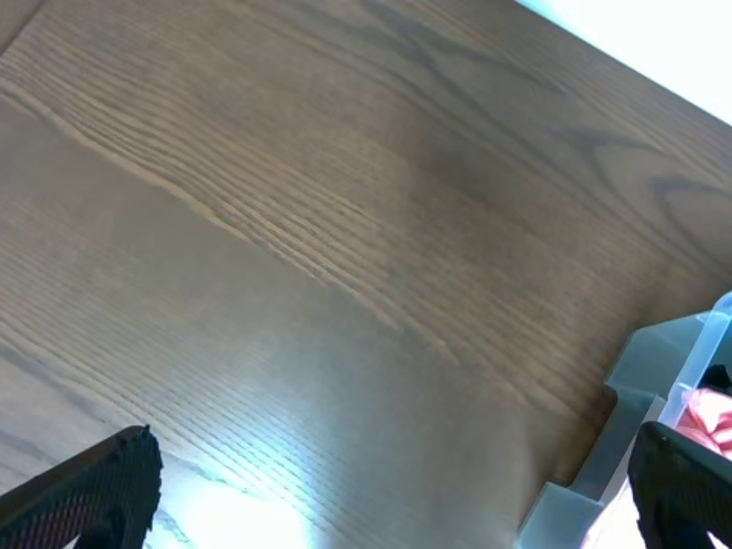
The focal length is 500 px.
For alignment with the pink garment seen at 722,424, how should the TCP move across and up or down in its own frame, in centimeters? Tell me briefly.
Go 23.4cm right and 16.8cm down.
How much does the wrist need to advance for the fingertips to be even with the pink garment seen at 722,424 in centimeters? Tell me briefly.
18.7cm along the approach axis.
